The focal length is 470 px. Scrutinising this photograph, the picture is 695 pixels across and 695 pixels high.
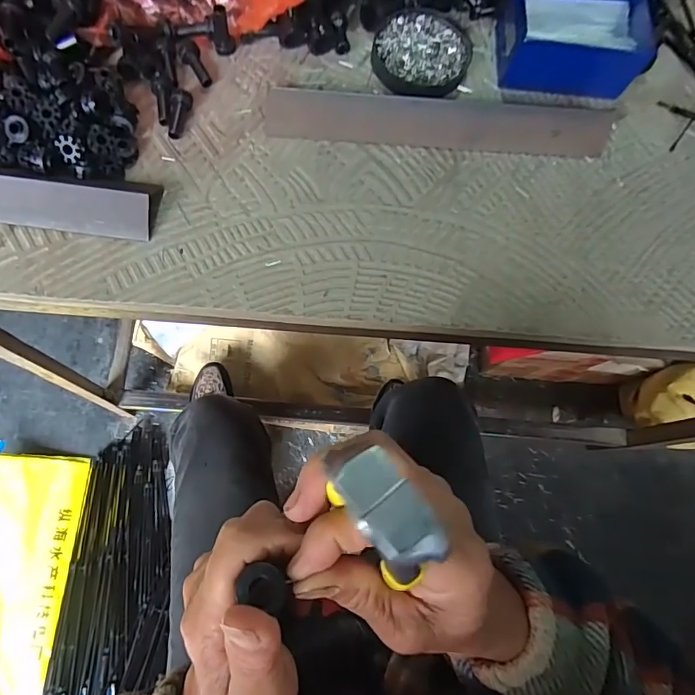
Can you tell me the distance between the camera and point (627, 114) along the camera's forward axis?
0.472 metres

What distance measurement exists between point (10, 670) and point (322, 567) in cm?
111.7

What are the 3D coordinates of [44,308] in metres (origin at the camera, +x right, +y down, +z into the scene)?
(-0.252, -0.032, 0.366)

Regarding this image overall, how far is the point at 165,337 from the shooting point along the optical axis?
1025 millimetres

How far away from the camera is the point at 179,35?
405mm

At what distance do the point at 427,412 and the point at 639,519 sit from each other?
0.828 m

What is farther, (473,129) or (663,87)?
(663,87)

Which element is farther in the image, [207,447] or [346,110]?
[207,447]

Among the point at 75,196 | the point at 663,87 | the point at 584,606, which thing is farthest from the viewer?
the point at 663,87

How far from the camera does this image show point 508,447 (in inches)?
46.03

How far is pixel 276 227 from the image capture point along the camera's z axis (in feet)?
1.213

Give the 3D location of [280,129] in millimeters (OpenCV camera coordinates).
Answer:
(-59, -182, 395)

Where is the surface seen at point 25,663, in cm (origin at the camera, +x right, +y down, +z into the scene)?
(-65.2, 64.0, 87.2)

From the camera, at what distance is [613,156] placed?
45.0cm

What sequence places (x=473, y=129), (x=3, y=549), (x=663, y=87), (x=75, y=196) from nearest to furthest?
1. (x=75, y=196)
2. (x=473, y=129)
3. (x=663, y=87)
4. (x=3, y=549)

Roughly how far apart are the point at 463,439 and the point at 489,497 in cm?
6.9

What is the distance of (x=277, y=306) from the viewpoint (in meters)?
0.349

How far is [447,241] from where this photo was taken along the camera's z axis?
390mm

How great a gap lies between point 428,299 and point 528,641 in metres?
0.224

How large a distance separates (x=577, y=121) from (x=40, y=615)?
47.83 inches

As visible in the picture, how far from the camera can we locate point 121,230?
1.112 ft

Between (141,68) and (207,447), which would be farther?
(207,447)

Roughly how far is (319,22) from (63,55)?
0.702 feet
